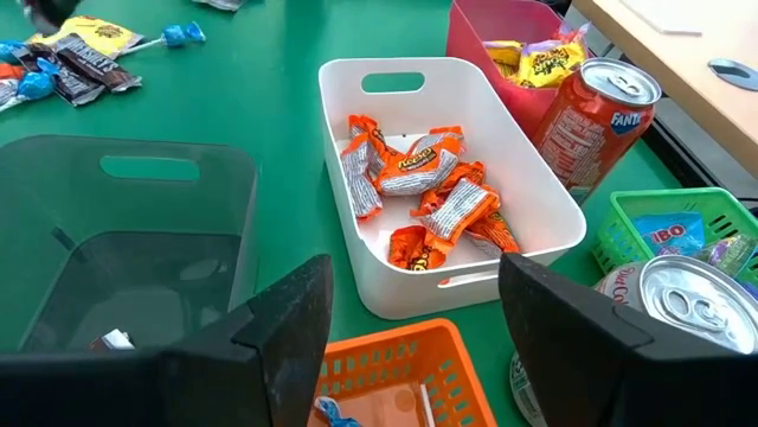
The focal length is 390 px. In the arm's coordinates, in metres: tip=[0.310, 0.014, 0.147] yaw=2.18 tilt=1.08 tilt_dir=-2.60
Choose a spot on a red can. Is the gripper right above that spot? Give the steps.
Red can: at (598, 118)
Where the gripper would land: (366, 412)
Error right in the image ≈ 0.141 m
Error up in the image ≈ 0.155 m
Image right, in the arm's axes = (cos(yaw), sin(yaw)) = (cos(2.18), sin(2.18)) = (-0.572, 0.820)
Image up, in the arm's axes = (-sin(yaw), cos(yaw)) = (-0.820, -0.572)
Move = error right × image right + error up × image up = 0.141 × (-0.572, 0.820) + 0.155 × (-0.820, -0.572) = (-0.208, 0.027) m
New position = tip + move = (0.310, 0.014) + (-0.208, 0.027) = (0.102, 0.041) m
Length of the move = √((-0.208)² + 0.027²) = 0.210 m
Lined up (within 0.02 m)? 0.210 ≥ 0.02, so no
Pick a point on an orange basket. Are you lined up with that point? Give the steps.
Orange basket: at (409, 356)
Where the gripper would land: (366, 412)
Error right in the image ≈ 0.021 m
Error up in the image ≈ 0.021 m
Image right, in the arm's axes = (cos(yaw), sin(yaw)) = (cos(2.18), sin(2.18)) = (-0.572, 0.820)
Image up, in the arm's axes = (-sin(yaw), cos(yaw)) = (-0.820, -0.572)
Move = error right × image right + error up × image up = 0.021 × (-0.572, 0.820) + 0.021 × (-0.820, -0.572) = (-0.029, 0.005) m
New position = tip + move = (0.310, 0.014) + (-0.029, 0.005) = (0.281, 0.019) m
Length of the move = √((-0.029)² + 0.005²) = 0.029 m
Lined up (within 0.02 m)? 0.029 ≥ 0.02, so no
